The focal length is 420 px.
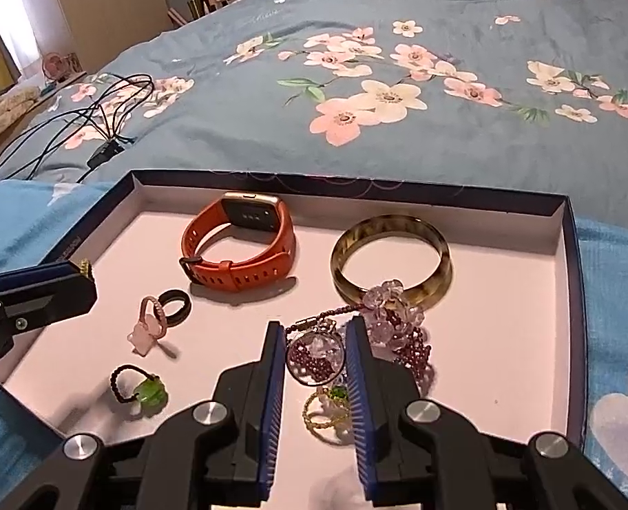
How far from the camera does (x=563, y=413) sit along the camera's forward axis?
0.133 meters

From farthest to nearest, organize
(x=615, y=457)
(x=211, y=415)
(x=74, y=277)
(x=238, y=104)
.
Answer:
(x=238, y=104) > (x=74, y=277) > (x=615, y=457) > (x=211, y=415)

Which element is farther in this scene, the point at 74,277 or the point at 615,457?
the point at 74,277

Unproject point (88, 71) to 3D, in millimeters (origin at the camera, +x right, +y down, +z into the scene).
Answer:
(-1360, -1081, 2105)

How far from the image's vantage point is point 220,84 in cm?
60.8

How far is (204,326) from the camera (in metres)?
0.217

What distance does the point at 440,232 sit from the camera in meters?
0.226

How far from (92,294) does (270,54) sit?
586 mm

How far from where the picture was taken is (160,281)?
24.9 cm

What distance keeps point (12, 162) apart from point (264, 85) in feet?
2.166

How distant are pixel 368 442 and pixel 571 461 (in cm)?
4.0

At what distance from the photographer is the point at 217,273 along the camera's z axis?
22.2 centimetres

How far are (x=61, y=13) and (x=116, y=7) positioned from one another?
1.352ft

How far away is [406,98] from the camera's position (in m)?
0.490

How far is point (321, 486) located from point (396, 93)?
46.6 cm

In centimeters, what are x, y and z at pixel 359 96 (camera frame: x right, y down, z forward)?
(5.6, -19.6, 49.4)

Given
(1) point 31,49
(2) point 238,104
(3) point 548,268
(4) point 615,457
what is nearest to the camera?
(4) point 615,457

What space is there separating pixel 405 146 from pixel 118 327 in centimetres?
32.5

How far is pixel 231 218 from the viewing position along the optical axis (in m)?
0.265

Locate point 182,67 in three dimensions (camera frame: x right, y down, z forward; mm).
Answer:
(-332, -468, 951)

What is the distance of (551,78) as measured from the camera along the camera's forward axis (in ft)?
1.904

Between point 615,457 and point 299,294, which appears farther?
point 299,294

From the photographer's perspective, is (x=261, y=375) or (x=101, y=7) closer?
(x=261, y=375)
